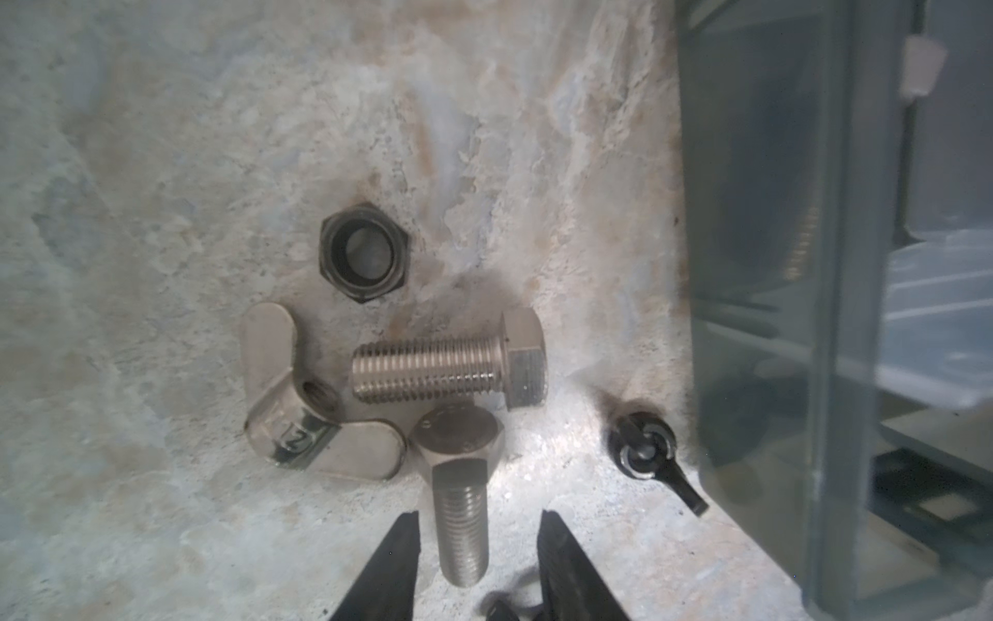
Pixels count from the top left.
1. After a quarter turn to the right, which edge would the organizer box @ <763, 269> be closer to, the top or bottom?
Bottom.
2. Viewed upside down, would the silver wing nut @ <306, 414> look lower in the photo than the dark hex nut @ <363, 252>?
No.
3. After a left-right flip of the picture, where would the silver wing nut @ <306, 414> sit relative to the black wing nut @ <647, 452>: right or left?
Right.
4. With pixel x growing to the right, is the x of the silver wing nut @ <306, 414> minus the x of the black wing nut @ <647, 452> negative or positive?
Negative.
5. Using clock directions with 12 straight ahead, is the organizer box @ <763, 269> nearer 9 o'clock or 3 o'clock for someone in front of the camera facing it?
9 o'clock.
